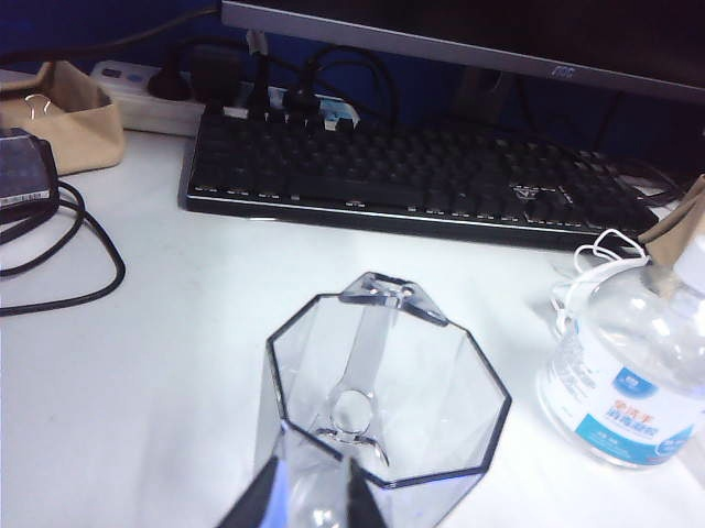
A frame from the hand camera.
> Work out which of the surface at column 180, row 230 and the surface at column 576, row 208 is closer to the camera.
The surface at column 180, row 230
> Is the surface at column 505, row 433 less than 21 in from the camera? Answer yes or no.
Yes
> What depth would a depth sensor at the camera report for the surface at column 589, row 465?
~11.1 in
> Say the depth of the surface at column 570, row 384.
~11.2 in
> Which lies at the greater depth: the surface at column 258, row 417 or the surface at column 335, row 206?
The surface at column 335, row 206
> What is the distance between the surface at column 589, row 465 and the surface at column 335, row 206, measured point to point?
~10.1 in
